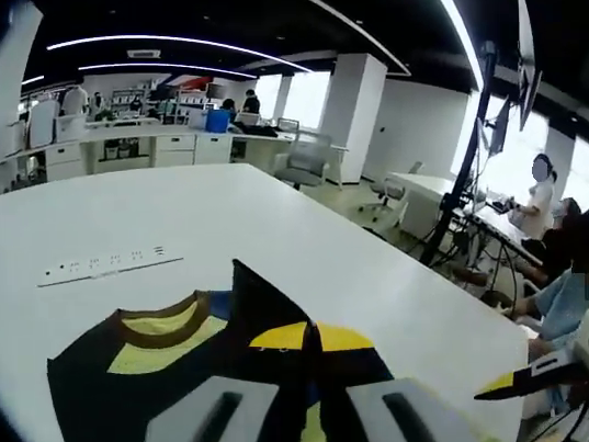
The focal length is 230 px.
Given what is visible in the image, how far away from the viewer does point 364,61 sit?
3.485 metres

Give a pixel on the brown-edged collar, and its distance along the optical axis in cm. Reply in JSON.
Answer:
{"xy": [156, 319], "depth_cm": 22.6}

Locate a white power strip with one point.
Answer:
[108,268]

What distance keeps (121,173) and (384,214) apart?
3282mm

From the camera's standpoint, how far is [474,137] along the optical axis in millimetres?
500

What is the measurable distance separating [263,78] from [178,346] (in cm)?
736.2

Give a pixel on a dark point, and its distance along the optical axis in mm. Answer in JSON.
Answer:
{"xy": [267, 304], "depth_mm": 143}

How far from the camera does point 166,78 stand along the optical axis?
16.397 feet

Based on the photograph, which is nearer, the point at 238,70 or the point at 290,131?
the point at 290,131

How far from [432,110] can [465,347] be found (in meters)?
5.043

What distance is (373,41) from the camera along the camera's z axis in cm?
278.8

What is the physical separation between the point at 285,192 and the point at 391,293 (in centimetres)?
49.3

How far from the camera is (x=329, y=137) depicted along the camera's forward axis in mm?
2711

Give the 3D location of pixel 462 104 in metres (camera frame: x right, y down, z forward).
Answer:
(3.279, -2.369, 3.274)

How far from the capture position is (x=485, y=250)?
1.153m

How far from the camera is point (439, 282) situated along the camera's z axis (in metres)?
0.419

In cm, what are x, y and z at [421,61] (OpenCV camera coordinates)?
(237.2, -310.3, 316.9)

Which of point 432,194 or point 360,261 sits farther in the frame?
point 432,194

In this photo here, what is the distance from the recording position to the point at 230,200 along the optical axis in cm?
61.2

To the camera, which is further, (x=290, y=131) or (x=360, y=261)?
(x=290, y=131)
